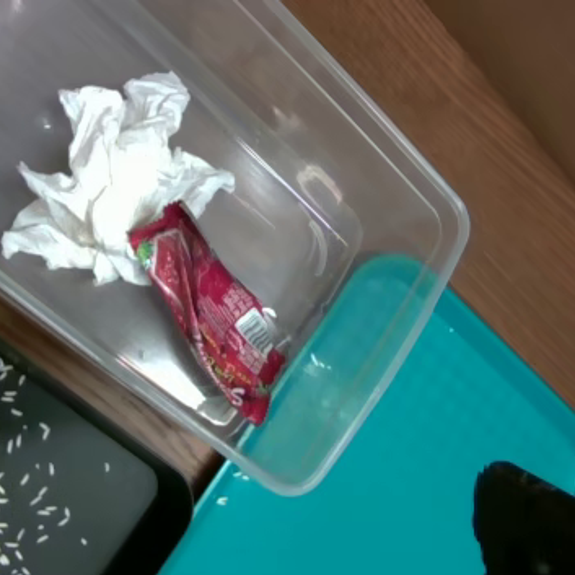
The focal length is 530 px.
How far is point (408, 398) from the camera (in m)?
0.394
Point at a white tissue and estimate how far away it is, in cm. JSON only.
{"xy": [131, 178], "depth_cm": 27.5}
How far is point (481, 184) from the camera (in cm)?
43.8
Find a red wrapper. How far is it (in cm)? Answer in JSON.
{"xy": [217, 311], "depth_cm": 31.1}
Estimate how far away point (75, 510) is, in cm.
30.6
